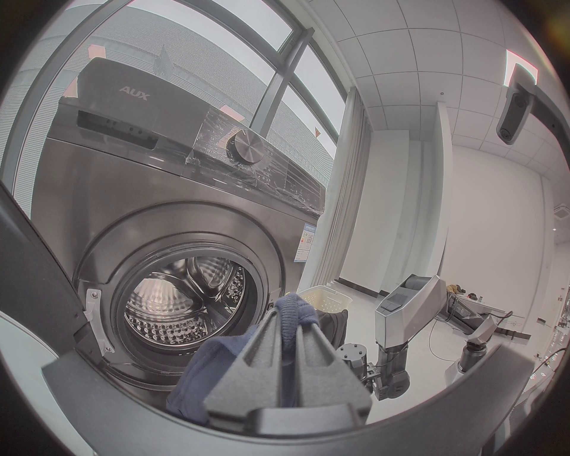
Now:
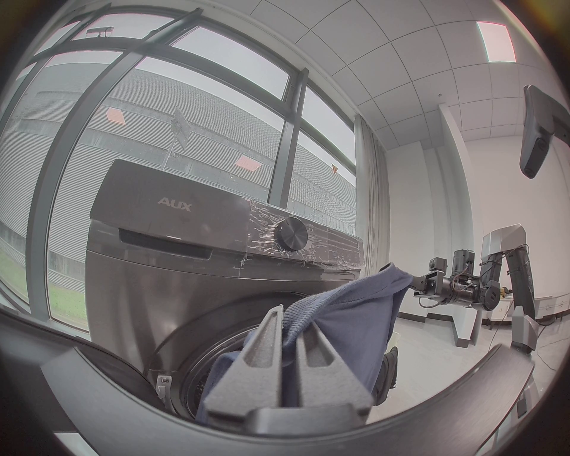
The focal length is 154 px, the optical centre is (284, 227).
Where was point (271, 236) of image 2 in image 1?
[224, 142]
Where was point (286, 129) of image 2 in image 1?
[275, 81]
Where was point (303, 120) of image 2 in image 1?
[295, 75]
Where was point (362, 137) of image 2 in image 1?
[353, 110]
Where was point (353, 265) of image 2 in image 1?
[311, 207]
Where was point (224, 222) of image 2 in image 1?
[177, 116]
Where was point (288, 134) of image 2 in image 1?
[275, 86]
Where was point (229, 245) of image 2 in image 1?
[177, 137]
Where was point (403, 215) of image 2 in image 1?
[375, 195]
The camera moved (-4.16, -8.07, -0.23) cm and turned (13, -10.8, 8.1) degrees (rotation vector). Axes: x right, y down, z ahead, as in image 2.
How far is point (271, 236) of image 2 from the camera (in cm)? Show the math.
Same point in image 1: (224, 142)
Lens distortion: too large to triangulate
Depth by eye ≈ 24.8 cm
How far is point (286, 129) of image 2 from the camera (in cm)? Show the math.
Same point in image 1: (275, 81)
Lens distortion: too large to triangulate
Depth by eye ≈ 124.9 cm
